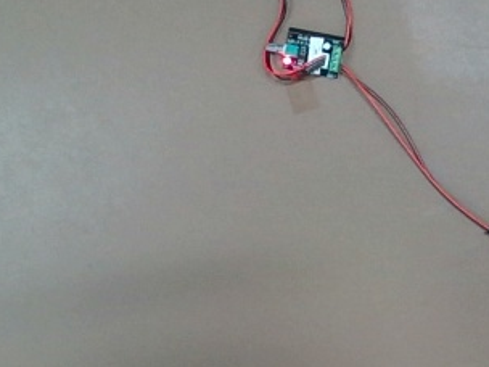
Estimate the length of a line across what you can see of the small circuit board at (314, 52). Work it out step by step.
Actual size ≈ 5.0 cm
Endpoints: (283, 47), (341, 58)
Size in pixels = sqrt((341 - 283)^2 + (58 - 47)^2) = 59 px
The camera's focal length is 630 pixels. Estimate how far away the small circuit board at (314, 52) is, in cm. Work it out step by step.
Depth = focal length * actual size / size in pixels = 630 * 5.0 / 59 = 53.4 cm
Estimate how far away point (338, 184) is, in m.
0.552
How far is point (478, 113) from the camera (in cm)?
53.5
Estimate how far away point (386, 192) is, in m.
0.551
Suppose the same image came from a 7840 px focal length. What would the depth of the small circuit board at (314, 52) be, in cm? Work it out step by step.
Depth = focal length * actual size / size in pixels = 7840 * 5.0 / 59 = 664.4 cm
